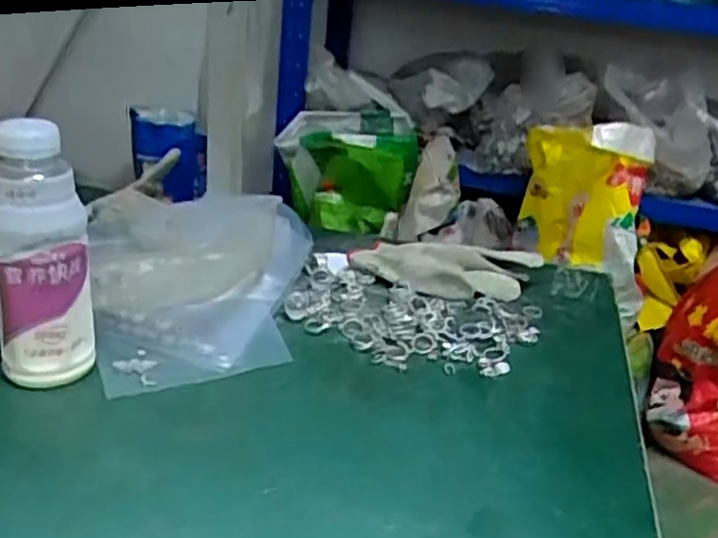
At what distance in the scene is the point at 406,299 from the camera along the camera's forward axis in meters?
0.730

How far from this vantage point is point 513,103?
5.749 ft

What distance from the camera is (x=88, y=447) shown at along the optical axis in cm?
49.6

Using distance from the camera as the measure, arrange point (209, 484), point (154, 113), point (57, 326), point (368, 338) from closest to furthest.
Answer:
1. point (209, 484)
2. point (57, 326)
3. point (368, 338)
4. point (154, 113)

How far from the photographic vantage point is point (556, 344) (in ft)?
2.260

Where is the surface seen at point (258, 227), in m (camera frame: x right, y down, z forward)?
(-0.099, -0.041, 0.724)

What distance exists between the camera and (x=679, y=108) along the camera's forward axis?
1.669 m

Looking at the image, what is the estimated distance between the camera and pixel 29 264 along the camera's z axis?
0.513m

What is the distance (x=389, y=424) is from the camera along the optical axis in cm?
55.5

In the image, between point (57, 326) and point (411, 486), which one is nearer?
point (411, 486)

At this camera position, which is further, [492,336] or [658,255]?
[658,255]

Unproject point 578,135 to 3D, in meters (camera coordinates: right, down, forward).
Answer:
(0.472, -0.287, 1.559)

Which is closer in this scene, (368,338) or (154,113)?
(368,338)

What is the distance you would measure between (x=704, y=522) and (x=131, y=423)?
1509mm

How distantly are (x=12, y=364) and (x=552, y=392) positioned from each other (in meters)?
0.429

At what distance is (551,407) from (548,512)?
0.125 meters

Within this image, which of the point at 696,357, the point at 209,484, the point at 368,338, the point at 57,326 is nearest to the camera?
the point at 209,484

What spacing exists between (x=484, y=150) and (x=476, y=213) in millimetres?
162

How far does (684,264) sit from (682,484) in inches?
21.31

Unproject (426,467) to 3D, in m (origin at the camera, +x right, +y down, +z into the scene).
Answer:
(0.047, 0.140, 0.510)

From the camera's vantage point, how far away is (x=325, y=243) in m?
0.844

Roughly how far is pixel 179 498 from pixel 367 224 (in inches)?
51.09

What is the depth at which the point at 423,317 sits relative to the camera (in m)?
0.703
